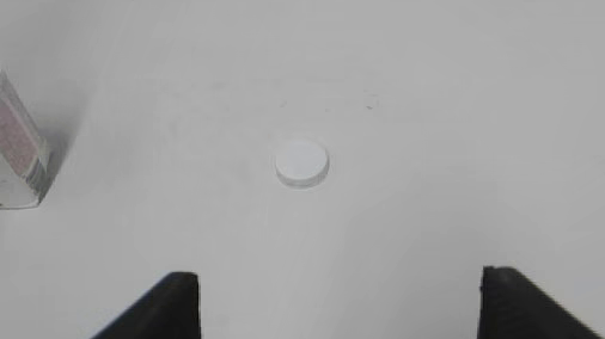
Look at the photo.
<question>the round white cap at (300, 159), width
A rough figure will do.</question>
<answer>My estimate is 0.04 m.</answer>
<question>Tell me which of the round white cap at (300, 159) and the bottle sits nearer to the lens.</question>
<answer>It looks like the bottle is nearer.</answer>
